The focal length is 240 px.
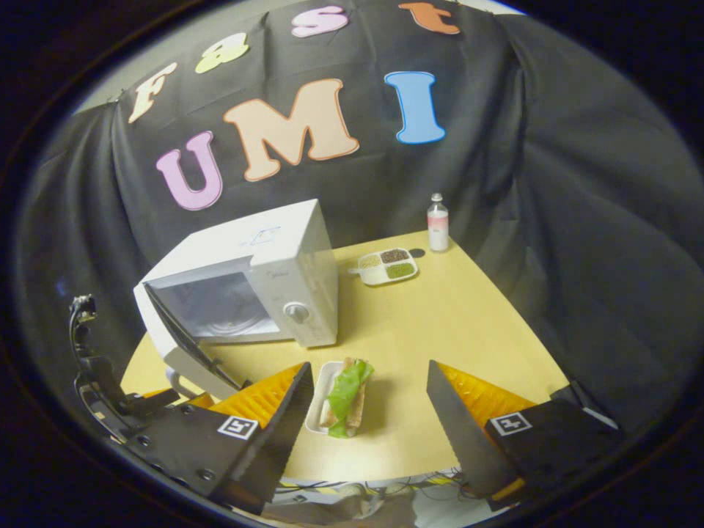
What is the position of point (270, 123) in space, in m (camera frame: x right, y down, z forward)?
(-0.254, -0.478, 0.556)

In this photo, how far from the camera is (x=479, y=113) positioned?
51.8 centimetres

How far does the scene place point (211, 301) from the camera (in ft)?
2.079

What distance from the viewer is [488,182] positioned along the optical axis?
696mm

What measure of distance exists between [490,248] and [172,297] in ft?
3.651

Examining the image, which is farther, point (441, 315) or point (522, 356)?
point (441, 315)

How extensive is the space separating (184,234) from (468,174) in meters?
1.087

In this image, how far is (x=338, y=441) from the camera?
27.5cm

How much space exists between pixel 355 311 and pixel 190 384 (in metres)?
0.488

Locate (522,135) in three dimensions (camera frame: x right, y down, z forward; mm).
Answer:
(582, -523, 536)

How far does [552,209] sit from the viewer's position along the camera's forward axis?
54.8 centimetres

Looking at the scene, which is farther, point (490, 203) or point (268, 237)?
point (490, 203)

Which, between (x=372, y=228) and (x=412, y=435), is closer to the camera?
(x=412, y=435)

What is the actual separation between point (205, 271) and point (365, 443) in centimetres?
43.4

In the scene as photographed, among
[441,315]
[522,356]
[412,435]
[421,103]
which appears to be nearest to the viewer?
[412,435]

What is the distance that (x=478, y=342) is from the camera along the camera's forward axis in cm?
38.4

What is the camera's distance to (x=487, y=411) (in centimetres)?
7.1

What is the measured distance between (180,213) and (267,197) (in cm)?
37.9

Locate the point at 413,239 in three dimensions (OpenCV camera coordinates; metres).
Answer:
(0.211, -0.096, 0.783)

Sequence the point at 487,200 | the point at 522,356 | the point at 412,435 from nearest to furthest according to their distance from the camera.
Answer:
1. the point at 412,435
2. the point at 522,356
3. the point at 487,200

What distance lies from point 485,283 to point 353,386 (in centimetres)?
43.8

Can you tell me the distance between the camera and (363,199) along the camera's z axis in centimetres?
73.4

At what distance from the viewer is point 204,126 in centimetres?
52.9
